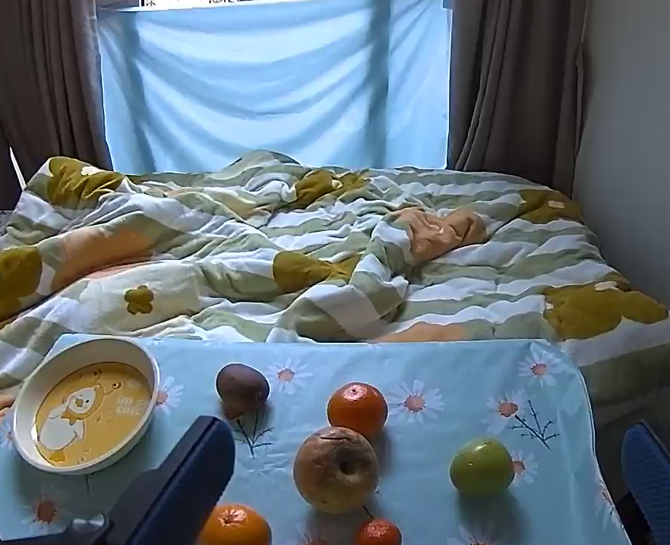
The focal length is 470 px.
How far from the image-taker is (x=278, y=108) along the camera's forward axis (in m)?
1.61

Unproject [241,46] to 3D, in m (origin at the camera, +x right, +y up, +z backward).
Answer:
(-0.361, 0.790, -1.499)

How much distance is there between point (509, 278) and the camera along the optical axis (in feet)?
3.15

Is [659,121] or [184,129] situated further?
[184,129]

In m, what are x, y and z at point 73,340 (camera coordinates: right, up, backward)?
(-0.381, -0.091, -0.590)

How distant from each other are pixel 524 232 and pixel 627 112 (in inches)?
18.61

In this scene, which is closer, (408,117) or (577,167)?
(577,167)

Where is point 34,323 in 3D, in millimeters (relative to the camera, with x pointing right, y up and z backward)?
(-649, -96, -840)

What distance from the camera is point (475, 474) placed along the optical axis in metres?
0.34

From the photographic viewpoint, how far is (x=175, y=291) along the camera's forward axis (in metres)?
0.93

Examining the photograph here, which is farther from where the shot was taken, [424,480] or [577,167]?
[577,167]

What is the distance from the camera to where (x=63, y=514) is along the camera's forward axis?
0.36 metres

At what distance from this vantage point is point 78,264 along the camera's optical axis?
972 mm

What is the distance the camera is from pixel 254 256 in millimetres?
987

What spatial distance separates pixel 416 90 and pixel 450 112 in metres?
0.17

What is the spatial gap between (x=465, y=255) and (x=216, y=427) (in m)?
0.99

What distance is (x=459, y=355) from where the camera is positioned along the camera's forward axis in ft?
1.71

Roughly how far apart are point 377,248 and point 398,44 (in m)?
0.93

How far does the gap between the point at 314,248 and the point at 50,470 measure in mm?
806

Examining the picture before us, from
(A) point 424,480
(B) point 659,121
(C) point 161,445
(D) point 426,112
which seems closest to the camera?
(A) point 424,480

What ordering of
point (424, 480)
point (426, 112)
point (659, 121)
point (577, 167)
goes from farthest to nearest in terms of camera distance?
point (426, 112)
point (577, 167)
point (659, 121)
point (424, 480)

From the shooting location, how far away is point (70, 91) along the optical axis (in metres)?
1.37

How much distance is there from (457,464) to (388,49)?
1.48 meters
